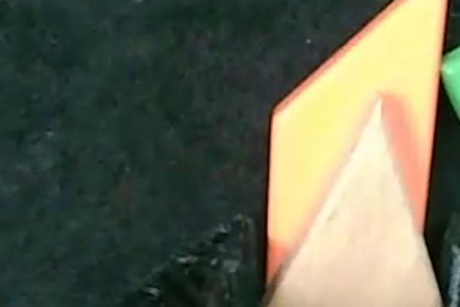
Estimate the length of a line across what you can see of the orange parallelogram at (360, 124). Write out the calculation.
Physical span ~ 2.5 cm
Edges: (271, 115), (433, 132)
Span in pixels = sqrt((433 - 271)**2 + (132 - 115)**2) = 163 px
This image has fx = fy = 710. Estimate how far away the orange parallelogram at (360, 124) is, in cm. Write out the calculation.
Depth = focal length * physical span / span in pixels = 710 * 2.5 / 163 = 10.9 cm
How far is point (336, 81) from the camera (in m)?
0.11
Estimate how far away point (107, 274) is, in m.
0.13
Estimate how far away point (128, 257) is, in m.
0.13
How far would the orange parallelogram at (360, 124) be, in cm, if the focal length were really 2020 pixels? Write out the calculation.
Depth = focal length * physical span / span in pixels = 2020 * 2.5 / 163 = 31.0 cm
